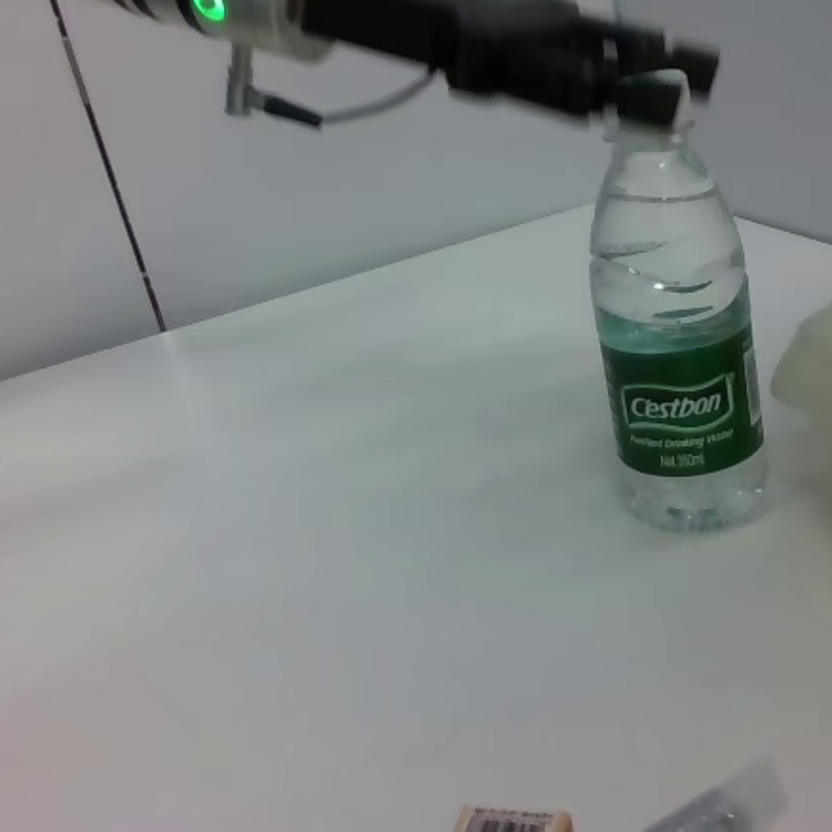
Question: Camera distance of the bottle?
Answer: 0.418m

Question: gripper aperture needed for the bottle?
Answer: 0.056m

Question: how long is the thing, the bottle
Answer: 0.157m

